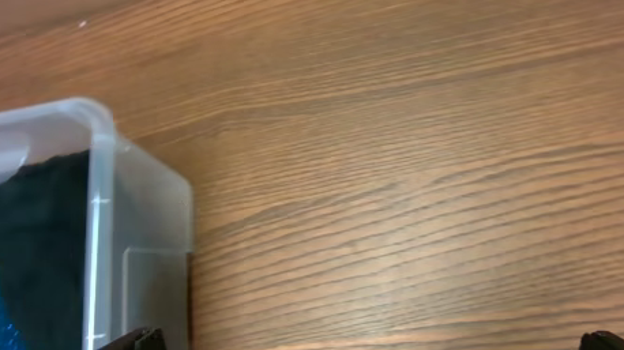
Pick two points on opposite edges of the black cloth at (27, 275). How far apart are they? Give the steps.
Real size ≈ 13.5 cm
Edges: (25, 347), (31, 164)
Size in pixels = sqrt((31 - 25)^2 + (347 - 164)^2) = 183 px
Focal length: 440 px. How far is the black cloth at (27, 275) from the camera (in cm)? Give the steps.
Distance from the camera = focal length * real size / size in pixels = 440 * 13.5 / 183 = 32.5 cm
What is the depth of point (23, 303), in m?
0.32
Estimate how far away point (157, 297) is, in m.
0.33
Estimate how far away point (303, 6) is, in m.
0.44
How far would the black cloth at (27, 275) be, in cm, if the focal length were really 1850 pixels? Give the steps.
Distance from the camera = focal length * real size / size in pixels = 1850 * 13.5 / 183 = 136.5 cm
